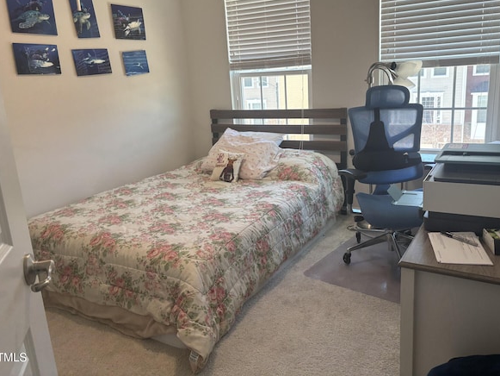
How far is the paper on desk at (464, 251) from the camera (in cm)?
138.1
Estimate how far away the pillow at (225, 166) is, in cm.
354.7
